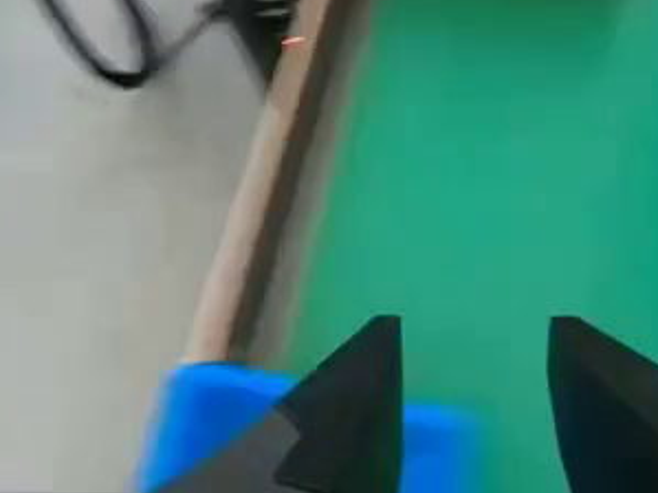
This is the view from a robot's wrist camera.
Measured from the camera, the farther of the spot at [575, 42] and the spot at [192, 146] is the spot at [192, 146].
Between the spot at [359, 75] and the spot at [608, 366], the one closer to the camera is the spot at [608, 366].
The spot at [621, 51] sits fourteen inches from the camera.
